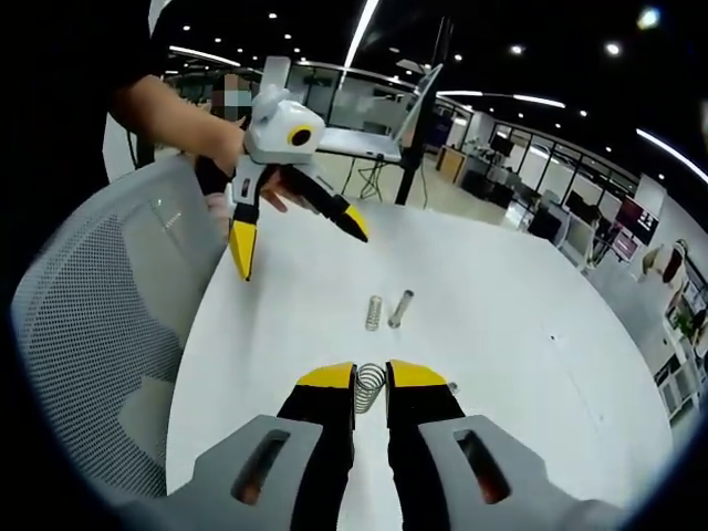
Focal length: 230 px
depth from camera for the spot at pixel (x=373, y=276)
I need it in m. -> I'd say 0.370 m.
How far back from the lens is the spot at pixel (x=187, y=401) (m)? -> The depth is 0.145 m.
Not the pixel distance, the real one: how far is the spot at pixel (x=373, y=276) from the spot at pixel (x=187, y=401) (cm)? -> Approximately 31.1 cm.
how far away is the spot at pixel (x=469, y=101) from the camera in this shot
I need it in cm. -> It's 464.0 cm away.
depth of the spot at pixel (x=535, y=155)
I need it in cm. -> About 428.8 cm.
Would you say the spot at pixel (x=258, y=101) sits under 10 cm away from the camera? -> No.
